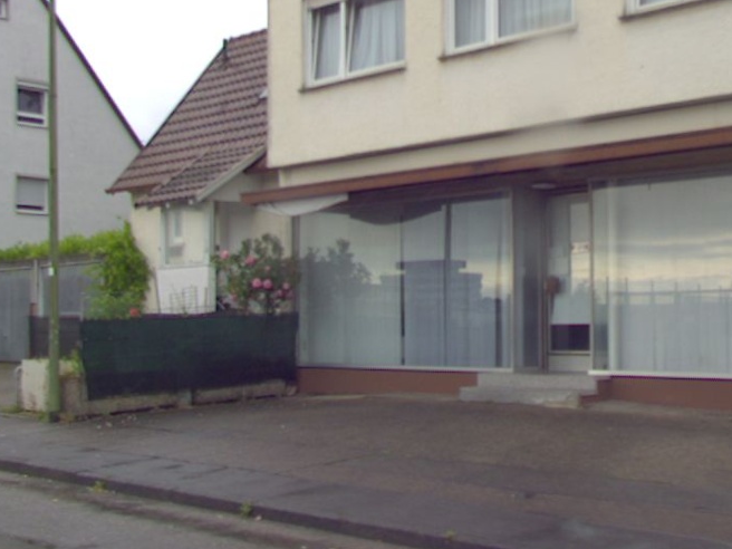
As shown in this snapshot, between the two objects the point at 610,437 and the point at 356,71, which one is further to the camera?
the point at 356,71

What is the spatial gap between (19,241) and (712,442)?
28.1 metres

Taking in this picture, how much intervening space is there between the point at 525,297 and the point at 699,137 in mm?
3938

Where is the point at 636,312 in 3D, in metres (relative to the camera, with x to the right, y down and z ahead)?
(3.21, 0.44, 12.98)

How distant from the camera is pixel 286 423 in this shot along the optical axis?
13.1 meters

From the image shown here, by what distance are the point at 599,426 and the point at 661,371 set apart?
1672mm

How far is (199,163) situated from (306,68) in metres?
6.15

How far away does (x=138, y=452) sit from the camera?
447 inches

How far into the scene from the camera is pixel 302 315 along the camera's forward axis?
17.2 m

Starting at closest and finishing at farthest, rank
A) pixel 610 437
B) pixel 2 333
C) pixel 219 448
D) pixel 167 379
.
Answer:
pixel 610 437
pixel 219 448
pixel 167 379
pixel 2 333

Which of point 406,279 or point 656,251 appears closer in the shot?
point 656,251

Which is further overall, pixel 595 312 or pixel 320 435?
pixel 595 312

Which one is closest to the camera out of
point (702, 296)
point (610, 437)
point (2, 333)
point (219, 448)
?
point (610, 437)

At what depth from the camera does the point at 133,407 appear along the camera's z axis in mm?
14955

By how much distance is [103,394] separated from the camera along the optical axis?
14.7m

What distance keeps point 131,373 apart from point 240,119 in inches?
358

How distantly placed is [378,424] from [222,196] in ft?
29.7

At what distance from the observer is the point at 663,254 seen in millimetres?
12753

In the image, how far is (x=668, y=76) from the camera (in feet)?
39.5

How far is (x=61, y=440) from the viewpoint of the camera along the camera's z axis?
12.5 m

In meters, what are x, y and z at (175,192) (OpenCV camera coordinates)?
(-3.47, -1.46, 20.83)

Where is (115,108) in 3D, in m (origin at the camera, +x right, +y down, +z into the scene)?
(-8.05, -5.24, 36.92)

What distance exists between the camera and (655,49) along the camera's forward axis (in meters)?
12.2
